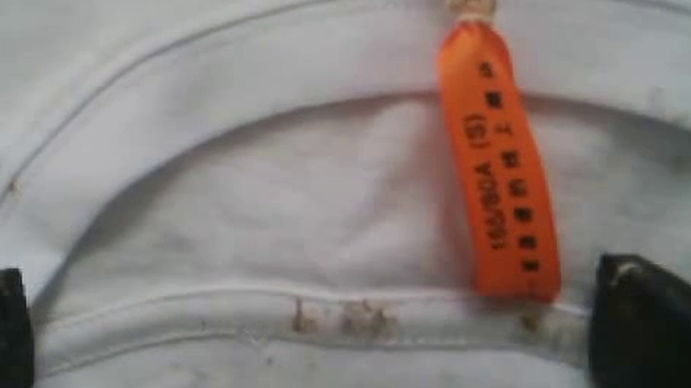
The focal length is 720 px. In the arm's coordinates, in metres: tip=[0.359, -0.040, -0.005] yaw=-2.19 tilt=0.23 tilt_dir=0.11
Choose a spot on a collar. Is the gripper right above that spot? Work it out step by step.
Collar: pixel (276, 97)
Where the gripper would land: (320, 285)
Error right in the image ≈ -0.009 m
Error up in the image ≈ 0.034 m
Image right, in the arm's axes = (cos(yaw), sin(yaw)) = (cos(-2.19), sin(-2.19)) = (-0.580, -0.814)
Image up, in the arm's axes = (-sin(yaw), cos(yaw)) = (0.814, -0.580)
Move = error right × image right + error up × image up = -0.009 × (-0.580, -0.814) + 0.034 × (0.814, -0.580) = (0.033, -0.012) m
New position = tip + move = (0.359, -0.040) + (0.033, -0.012) = (0.392, -0.052) m
Distance to move = √(0.033² + (-0.012)²) = 0.035 m
Lined up (within 0.02 m)? 0.035 ≥ 0.02, so no
